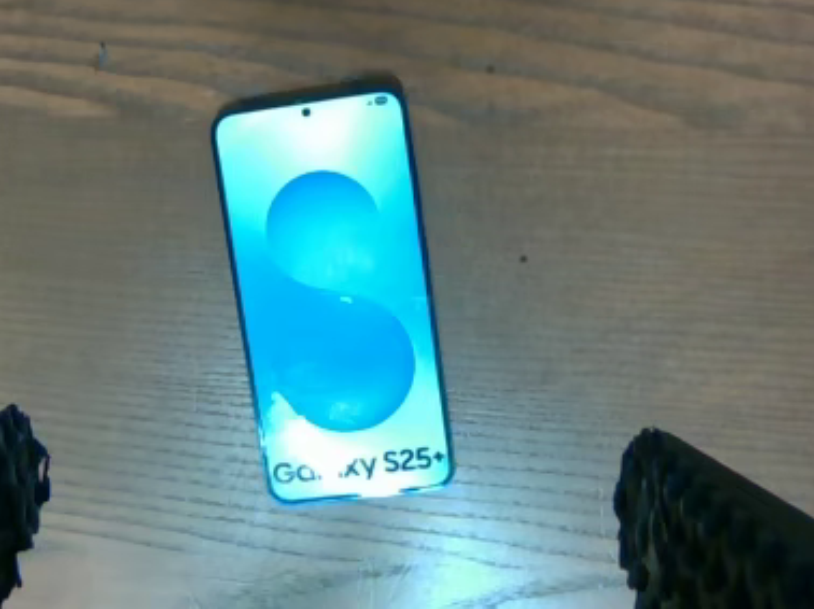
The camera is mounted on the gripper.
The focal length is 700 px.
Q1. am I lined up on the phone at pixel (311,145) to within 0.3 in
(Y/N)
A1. N

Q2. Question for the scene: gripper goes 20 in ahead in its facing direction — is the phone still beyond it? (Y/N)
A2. N

